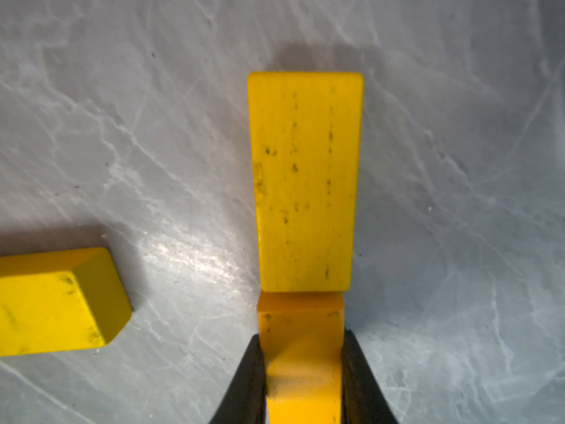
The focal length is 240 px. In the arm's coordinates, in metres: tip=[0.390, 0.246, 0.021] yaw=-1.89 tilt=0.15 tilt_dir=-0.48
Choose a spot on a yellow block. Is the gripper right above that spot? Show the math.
Yellow block: pixel (49, 301)
Spot straight below the gripper: (307, 346)
Offset right in the picture ≈ -0.083 m
Offset up in the picture ≈ 0.028 m
Picture right, in the arm's axes = (cos(yaw), sin(yaw)) = (cos(-1.89), sin(-1.89)) = (-0.314, -0.949)
Picture up, in the arm's axes = (-sin(yaw), cos(yaw)) = (0.949, -0.314)
Move = offset right × picture right + offset up × picture up = -0.083 × (-0.314, -0.949) + 0.028 × (0.949, -0.314) = (0.053, 0.070) m
New position = tip + move = (0.390, 0.246) + (0.053, 0.070) = (0.443, 0.316) m
Distance to move = √(0.053² + 0.070²) = 0.088 m
Lined up (within 0.02 m)? 0.088 ≥ 0.02, so no
